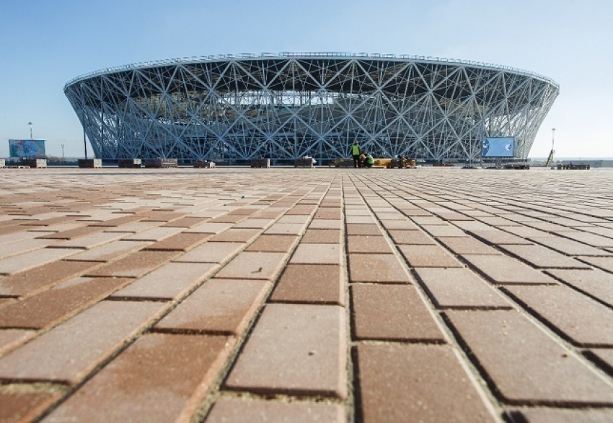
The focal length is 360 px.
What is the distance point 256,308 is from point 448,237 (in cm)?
210

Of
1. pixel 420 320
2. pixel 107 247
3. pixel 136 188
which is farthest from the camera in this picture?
pixel 136 188

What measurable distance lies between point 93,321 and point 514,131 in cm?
6421

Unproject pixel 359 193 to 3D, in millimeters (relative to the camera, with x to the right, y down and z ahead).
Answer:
(1030, -343, 7020)

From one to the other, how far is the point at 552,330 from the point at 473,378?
1.84 feet

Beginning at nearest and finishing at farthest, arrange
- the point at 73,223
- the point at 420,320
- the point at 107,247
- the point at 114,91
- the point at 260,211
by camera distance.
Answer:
the point at 420,320 < the point at 107,247 < the point at 73,223 < the point at 260,211 < the point at 114,91

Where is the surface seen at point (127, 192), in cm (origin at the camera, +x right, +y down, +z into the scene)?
(-357, -38, 719)

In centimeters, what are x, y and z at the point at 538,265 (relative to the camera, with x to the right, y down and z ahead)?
(143, 34, 222)

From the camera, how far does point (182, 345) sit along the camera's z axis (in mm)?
1233

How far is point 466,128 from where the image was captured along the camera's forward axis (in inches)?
1955

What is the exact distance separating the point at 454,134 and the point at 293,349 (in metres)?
52.9

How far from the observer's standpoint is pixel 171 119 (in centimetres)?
4772

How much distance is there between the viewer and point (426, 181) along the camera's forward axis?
37.9 feet

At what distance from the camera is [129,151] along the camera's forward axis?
51.6 m

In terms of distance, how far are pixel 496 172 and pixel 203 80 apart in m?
36.4

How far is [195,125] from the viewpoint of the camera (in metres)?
47.3

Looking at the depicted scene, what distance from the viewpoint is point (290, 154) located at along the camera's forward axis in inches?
1848

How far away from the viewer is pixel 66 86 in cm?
5228

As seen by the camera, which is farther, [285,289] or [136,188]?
[136,188]

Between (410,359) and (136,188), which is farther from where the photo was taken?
(136,188)

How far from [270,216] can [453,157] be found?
167 feet

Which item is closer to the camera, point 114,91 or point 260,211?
point 260,211

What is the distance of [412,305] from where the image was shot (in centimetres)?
157
